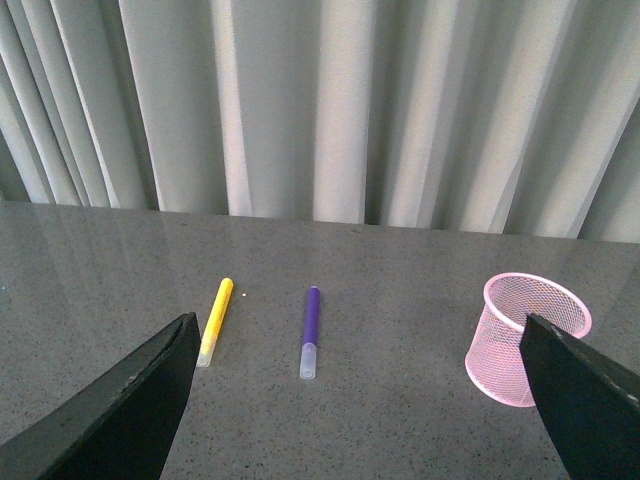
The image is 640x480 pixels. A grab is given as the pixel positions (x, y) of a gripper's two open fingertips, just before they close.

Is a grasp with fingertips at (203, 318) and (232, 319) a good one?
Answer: Yes

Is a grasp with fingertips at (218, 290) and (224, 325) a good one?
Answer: No

